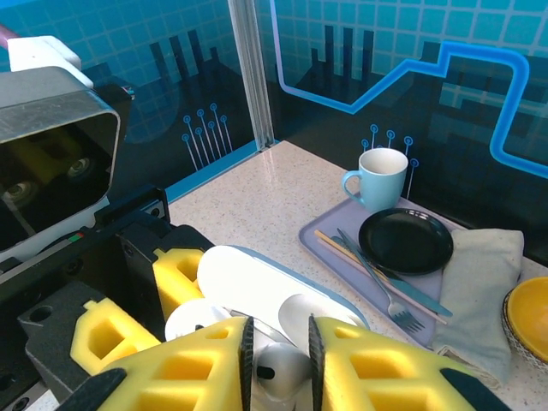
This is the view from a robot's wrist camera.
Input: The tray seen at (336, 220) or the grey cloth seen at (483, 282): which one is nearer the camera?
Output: the grey cloth
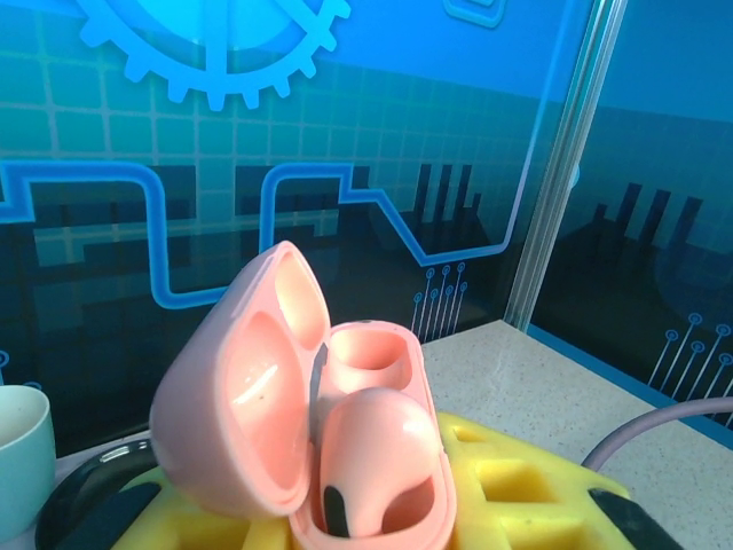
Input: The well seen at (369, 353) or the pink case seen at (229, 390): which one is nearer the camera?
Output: the pink case
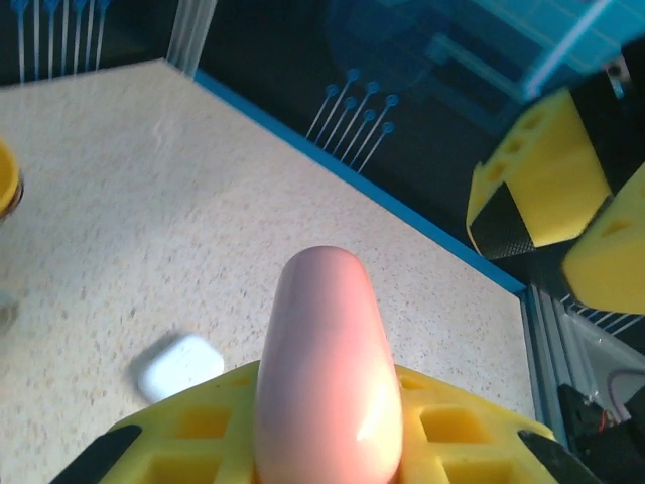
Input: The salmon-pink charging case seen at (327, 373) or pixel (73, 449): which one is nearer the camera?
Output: the salmon-pink charging case seen at (327, 373)
